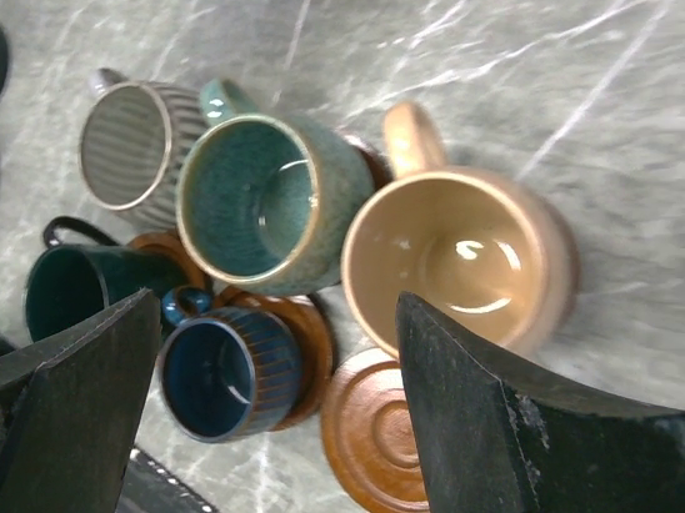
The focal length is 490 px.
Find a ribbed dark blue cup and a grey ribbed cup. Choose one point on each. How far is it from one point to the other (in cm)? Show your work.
Ribbed dark blue cup: at (230, 362), depth ≈ 35.6 cm
Grey ribbed cup: at (141, 130), depth ≈ 36.5 cm
Offset across the image ≈ 18.3 cm
Depth offset = 36.5 - 35.6 = 0.9 cm
Distance = √(offset across the image² + depth offset²) = √(18.3² + 0.9²) = 18.3 cm
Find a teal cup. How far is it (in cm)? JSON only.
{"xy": [273, 187], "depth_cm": 33.8}
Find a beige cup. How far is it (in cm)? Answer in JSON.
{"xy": [458, 236], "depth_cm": 28.6}
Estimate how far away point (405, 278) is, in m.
0.275
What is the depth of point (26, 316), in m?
0.349
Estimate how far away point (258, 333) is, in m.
0.298
